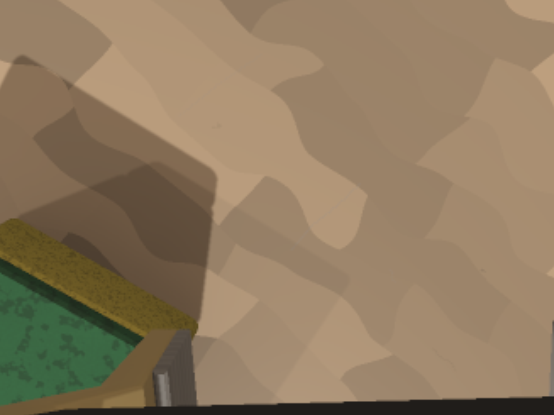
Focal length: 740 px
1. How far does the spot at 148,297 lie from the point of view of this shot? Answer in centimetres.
The camera is 21.6 cm from the spot at 148,297.
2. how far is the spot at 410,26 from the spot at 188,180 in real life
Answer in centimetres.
That's roughly 7.4 cm.
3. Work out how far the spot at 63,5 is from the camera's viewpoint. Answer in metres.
Roughly 0.205 m.
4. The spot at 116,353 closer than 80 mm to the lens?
no
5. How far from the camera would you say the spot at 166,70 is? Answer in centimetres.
Its depth is about 20.6 cm.
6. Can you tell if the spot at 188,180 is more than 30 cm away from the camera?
no
